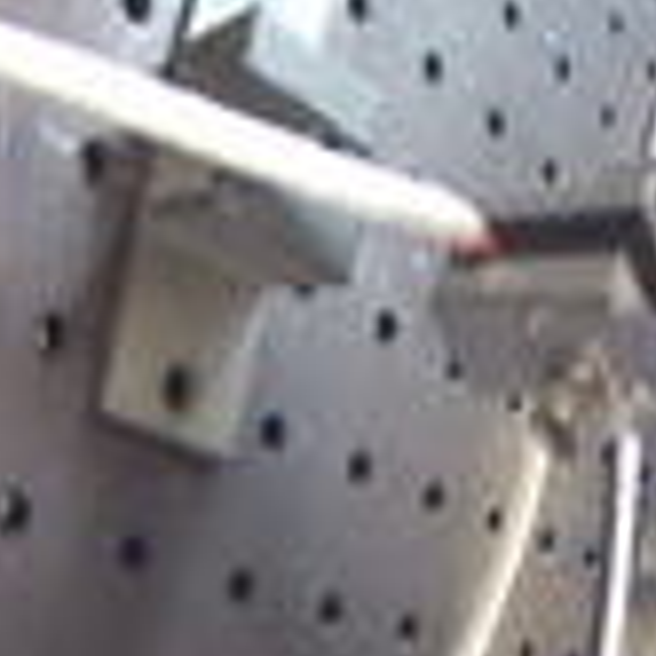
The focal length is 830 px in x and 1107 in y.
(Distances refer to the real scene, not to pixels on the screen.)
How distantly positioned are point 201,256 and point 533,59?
113 mm

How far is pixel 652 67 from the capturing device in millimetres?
263

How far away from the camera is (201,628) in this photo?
0.156 meters

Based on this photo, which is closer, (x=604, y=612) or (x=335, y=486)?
(x=335, y=486)

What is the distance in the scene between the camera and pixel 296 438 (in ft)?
0.558

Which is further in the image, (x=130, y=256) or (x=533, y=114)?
(x=533, y=114)

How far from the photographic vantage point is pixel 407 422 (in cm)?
18.9

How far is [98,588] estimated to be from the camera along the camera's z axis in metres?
0.143

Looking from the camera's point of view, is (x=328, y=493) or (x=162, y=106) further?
(x=328, y=493)

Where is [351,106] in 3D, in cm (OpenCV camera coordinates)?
(0.4, -2.9, 14.1)

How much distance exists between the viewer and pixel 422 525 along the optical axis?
0.193m

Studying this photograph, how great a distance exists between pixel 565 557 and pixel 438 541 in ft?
0.181

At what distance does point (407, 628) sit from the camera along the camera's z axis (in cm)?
19.8

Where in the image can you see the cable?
(217,130)

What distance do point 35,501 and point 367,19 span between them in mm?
105

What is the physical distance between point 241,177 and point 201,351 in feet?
0.110

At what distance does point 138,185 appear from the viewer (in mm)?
147

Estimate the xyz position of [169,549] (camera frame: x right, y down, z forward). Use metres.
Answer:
(-0.029, 0.031, 0.152)
